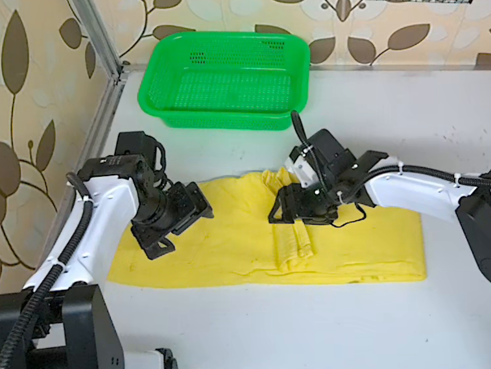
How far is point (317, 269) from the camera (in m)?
0.886
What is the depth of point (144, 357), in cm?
62.5
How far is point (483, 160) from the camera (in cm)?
105.9
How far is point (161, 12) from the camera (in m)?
1.132
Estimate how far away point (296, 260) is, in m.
0.881
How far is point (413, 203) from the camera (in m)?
0.647
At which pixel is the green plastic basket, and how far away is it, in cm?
(194, 79), 120.5 cm
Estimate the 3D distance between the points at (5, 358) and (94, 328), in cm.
6.6
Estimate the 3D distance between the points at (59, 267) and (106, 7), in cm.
82.5
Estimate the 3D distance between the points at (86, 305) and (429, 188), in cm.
40.5
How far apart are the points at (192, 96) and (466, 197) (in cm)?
78.3
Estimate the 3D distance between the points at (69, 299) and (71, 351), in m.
0.044
